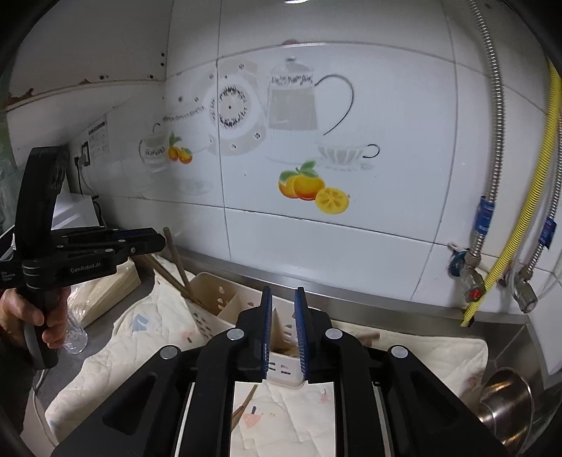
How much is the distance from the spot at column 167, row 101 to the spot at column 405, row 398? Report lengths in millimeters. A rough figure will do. 458
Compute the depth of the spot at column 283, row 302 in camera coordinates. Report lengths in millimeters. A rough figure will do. 278
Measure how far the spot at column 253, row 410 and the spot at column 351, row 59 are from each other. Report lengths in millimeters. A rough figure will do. 490
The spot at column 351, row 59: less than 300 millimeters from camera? yep
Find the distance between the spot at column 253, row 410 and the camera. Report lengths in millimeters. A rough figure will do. 247
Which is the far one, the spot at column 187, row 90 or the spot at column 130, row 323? spot at column 130, row 323
